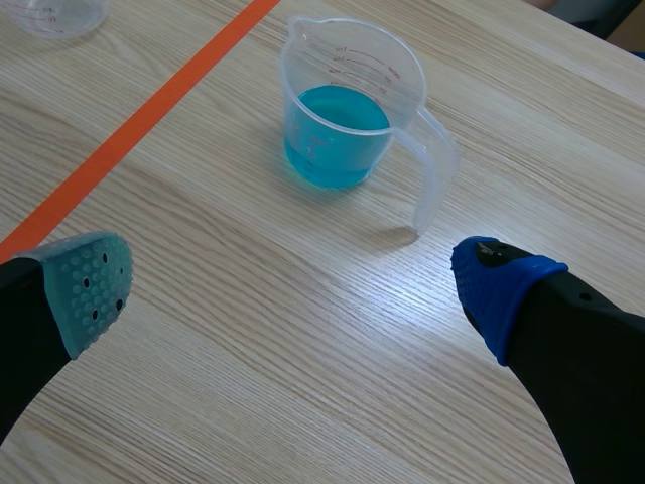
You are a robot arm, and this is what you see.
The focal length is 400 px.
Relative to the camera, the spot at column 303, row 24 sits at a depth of 0.25 meters.
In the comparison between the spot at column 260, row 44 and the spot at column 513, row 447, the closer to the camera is the spot at column 513, row 447.
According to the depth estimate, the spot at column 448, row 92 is 0.37 meters from the camera.
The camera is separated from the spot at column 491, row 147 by 0.35 meters.
